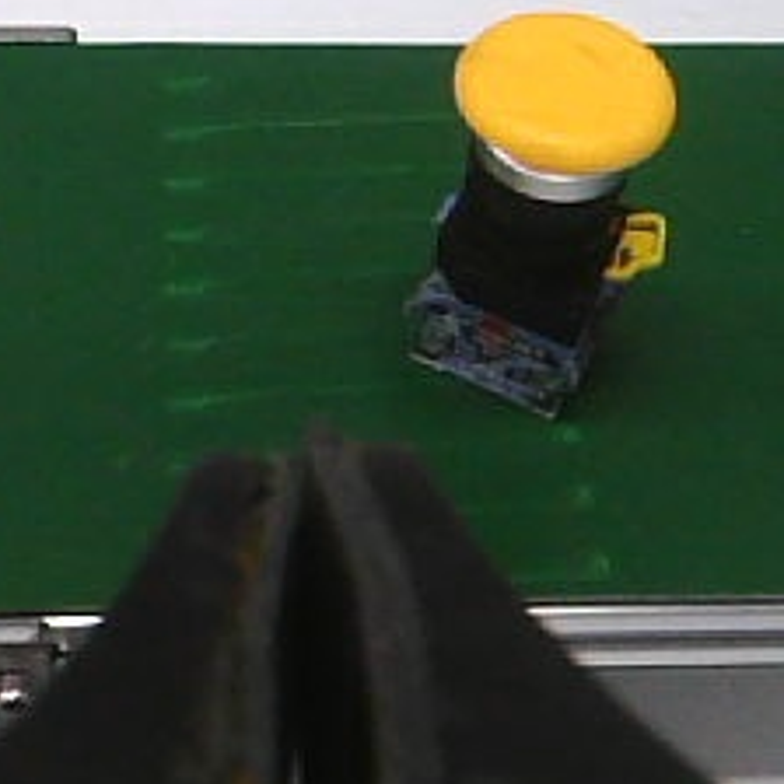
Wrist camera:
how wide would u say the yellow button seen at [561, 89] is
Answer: Looks like 3.7 centimetres.
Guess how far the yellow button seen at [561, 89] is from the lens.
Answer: 29.7 centimetres, roughly.
